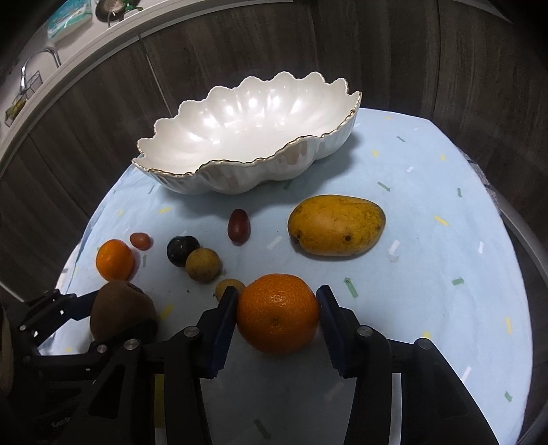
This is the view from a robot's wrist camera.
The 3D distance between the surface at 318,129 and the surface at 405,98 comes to 25.6 cm.
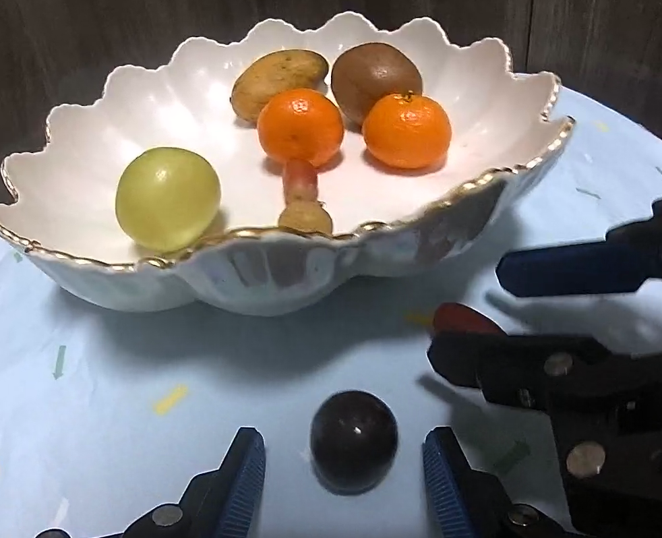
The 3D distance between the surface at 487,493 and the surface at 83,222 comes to 20.9 cm.
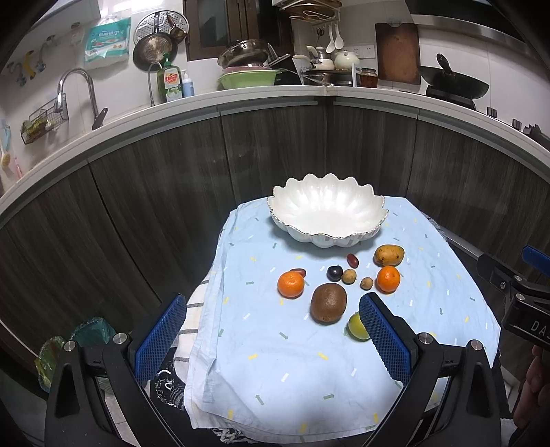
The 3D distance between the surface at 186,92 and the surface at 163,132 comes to 53.4 cm.
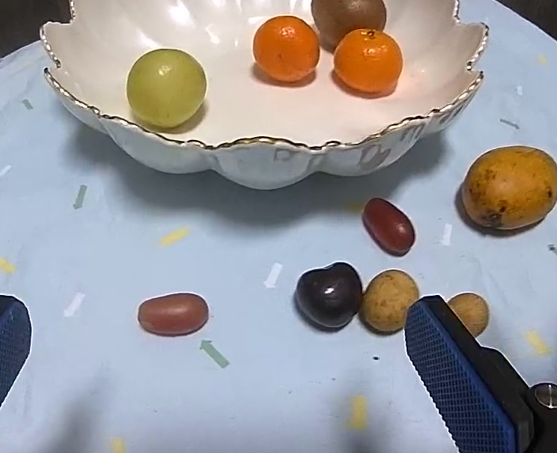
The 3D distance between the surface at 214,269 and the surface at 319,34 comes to 22.8 cm.
